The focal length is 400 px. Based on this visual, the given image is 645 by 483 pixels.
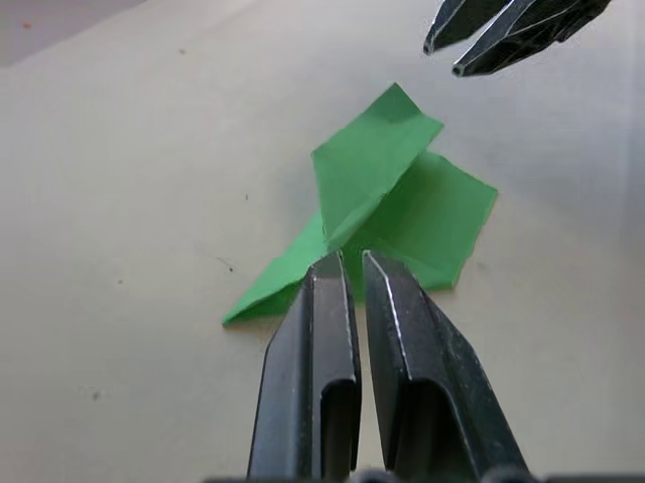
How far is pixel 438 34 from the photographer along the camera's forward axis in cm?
15.7

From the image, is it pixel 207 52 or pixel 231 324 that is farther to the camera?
pixel 207 52

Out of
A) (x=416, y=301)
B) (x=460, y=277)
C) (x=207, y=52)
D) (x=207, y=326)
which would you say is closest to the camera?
(x=416, y=301)

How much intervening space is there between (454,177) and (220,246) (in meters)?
0.129

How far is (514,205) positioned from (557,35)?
0.082 meters

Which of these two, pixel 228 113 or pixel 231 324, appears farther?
pixel 228 113

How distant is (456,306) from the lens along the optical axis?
0.172m

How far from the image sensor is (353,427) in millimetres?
64

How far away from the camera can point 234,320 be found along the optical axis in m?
0.155

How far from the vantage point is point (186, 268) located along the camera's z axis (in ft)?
0.539

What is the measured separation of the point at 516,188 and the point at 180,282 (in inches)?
7.05

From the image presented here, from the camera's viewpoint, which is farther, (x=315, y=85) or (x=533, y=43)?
(x=315, y=85)

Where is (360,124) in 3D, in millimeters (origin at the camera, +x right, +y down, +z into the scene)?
(20, -61, 207)

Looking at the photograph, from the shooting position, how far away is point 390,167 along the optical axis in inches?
7.36

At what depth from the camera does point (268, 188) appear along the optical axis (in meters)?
0.193

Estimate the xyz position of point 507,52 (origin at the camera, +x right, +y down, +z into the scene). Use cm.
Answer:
(7.0, -7.1, 14.9)

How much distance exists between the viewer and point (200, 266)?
0.165 meters

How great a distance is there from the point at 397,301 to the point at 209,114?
0.187 meters

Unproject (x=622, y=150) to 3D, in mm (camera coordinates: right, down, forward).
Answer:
(186, -56, 243)

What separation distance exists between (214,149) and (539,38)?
6.06 inches

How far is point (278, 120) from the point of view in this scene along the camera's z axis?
0.735 feet

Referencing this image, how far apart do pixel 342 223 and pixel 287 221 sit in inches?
1.09

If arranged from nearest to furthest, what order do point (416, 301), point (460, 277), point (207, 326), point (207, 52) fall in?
point (416, 301) → point (207, 326) → point (460, 277) → point (207, 52)
